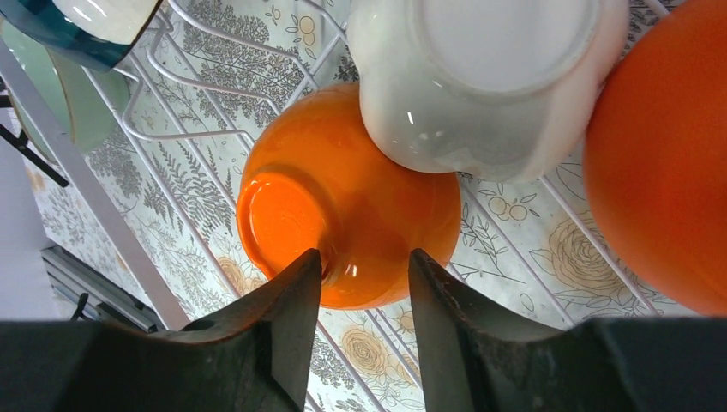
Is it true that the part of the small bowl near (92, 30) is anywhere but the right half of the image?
Yes.
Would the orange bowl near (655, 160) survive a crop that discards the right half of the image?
No.
